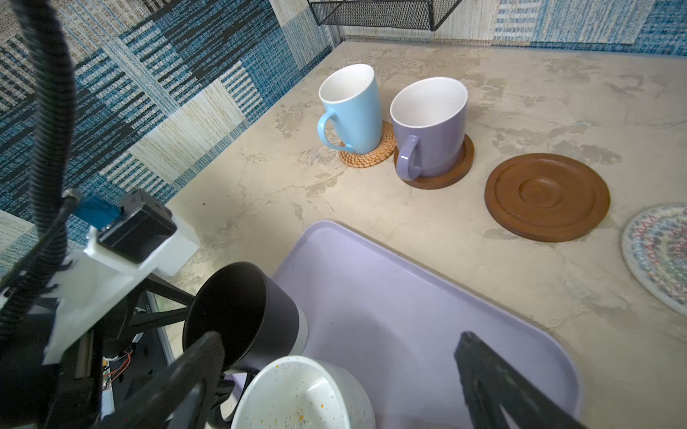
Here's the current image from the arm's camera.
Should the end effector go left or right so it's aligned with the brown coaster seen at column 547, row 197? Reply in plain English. I'd say right.
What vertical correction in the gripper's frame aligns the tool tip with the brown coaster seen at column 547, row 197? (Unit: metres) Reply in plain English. It's 0.021 m down.
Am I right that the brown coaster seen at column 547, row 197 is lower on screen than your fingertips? No.
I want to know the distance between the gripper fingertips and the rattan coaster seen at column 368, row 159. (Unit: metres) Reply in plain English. roughly 0.334 m
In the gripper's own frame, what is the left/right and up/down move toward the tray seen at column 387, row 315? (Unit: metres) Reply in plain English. Move 0.055 m right and 0.127 m down.
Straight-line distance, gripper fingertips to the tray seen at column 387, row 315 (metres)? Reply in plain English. 0.187 m from the fingertips.
